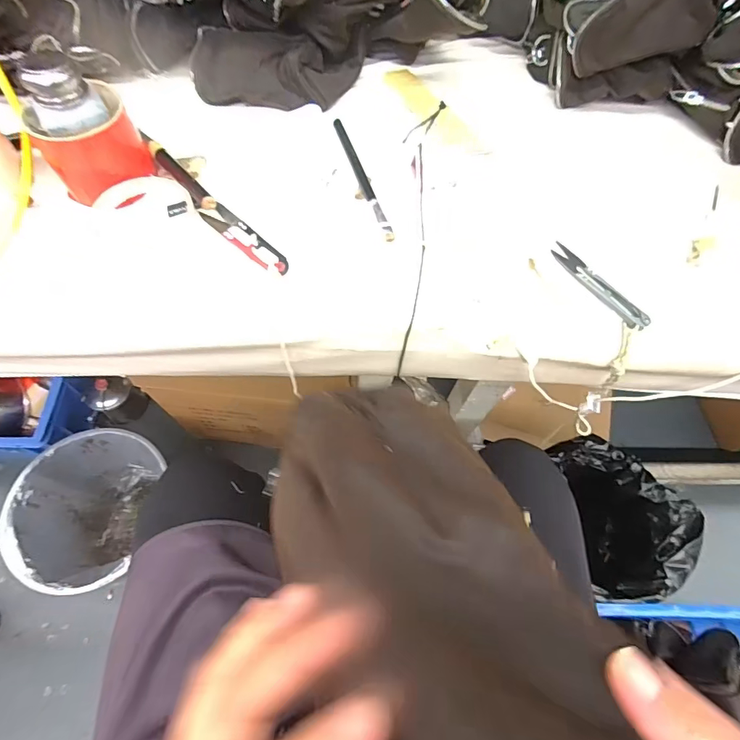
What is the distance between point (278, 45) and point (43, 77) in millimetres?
231

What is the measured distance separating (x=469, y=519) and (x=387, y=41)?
1.716 ft

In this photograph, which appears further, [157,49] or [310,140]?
[157,49]

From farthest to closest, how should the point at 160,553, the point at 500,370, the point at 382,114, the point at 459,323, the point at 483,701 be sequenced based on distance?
the point at 382,114 > the point at 160,553 > the point at 500,370 > the point at 459,323 > the point at 483,701

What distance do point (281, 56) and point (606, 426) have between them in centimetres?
105.1

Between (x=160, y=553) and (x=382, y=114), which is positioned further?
(x=382, y=114)

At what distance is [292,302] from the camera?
0.357 m

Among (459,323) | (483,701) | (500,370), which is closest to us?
(483,701)

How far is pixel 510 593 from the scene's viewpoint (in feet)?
0.635

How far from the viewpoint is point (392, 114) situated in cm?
45.2

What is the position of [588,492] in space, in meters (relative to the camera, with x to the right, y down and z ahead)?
(0.471, 0.264, 0.927)

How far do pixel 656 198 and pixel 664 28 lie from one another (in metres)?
0.168

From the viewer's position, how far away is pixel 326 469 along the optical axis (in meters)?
0.254

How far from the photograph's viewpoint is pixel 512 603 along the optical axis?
19.0 cm

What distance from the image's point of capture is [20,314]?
359 mm

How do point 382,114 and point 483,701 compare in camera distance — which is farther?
point 382,114

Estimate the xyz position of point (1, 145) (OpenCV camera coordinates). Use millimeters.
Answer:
(-326, -199, 380)

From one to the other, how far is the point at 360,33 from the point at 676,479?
111.5 cm

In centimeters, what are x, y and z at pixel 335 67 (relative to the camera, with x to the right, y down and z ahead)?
(-3.9, -34.5, 49.1)

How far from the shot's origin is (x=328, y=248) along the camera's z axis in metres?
0.366

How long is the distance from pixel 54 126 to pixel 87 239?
8.8 centimetres

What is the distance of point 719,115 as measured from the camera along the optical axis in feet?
1.556

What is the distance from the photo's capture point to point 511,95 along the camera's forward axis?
49.7 cm
